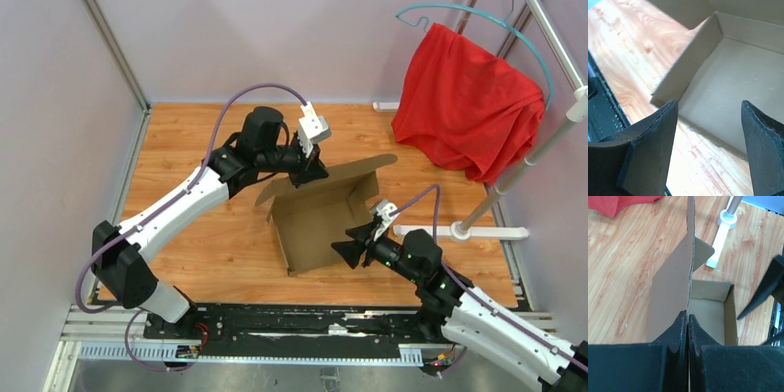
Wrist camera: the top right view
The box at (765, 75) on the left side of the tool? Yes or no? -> no
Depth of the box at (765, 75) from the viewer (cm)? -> 31.2 centimeters
